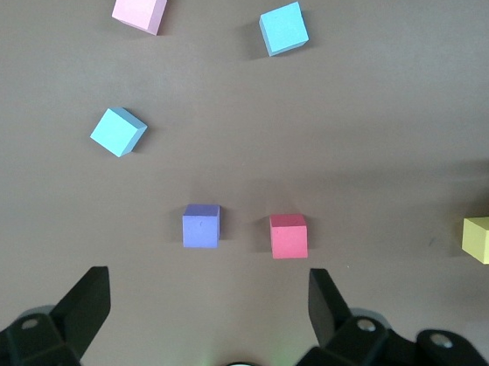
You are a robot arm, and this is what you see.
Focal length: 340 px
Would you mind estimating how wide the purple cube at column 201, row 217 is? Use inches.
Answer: 2.5 in
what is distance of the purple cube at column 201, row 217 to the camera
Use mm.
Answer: 589 mm
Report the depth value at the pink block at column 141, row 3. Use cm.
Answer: 52.6 cm
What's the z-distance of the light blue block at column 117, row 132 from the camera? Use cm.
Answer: 56.5 cm
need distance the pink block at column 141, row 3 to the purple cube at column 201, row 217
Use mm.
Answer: 361 mm
